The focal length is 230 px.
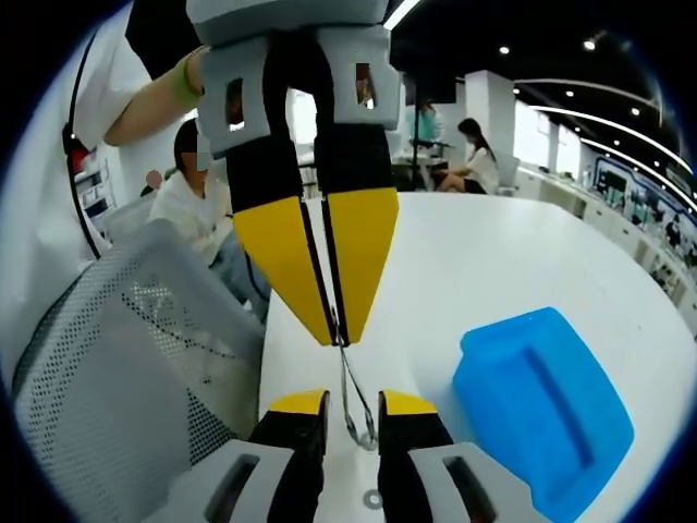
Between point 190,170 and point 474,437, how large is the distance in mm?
917

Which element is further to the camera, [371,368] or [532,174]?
[532,174]

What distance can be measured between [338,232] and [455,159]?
15.785 ft

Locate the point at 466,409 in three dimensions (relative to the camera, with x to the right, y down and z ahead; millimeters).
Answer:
(90, 102, 143)

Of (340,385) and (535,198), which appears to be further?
(535,198)

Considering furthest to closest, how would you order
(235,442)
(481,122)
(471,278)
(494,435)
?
1. (481,122)
2. (471,278)
3. (494,435)
4. (235,442)

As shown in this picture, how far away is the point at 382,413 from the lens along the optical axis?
79 millimetres

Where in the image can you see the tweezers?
[345,387]

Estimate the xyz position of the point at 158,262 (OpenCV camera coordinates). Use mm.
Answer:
(-167, -15, 147)

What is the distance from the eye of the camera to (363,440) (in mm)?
136

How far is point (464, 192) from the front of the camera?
1.768 meters

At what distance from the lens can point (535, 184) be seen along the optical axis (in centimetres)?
204.0

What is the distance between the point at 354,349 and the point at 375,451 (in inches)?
3.87

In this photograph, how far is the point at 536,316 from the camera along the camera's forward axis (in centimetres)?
15.6

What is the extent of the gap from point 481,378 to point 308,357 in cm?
14.7

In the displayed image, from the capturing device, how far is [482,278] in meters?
0.289

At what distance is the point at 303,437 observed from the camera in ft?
0.192

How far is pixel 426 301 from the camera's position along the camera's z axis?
25.7cm
